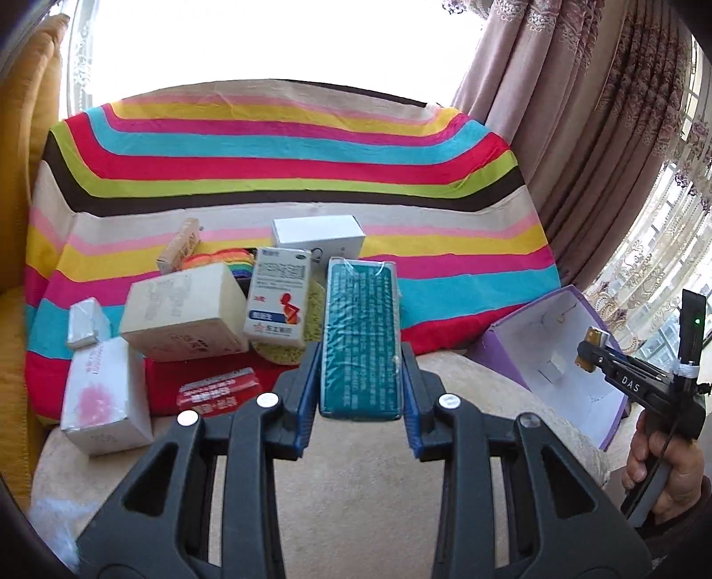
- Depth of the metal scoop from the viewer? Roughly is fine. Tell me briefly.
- I can't tell, because I don't see any metal scoop.
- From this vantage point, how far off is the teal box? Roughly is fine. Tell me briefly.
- Its depth is about 10 centimetres.
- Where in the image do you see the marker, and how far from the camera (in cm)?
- I can't tell, because I don't see any marker.
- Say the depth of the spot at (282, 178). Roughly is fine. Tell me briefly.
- Approximately 44 centimetres.
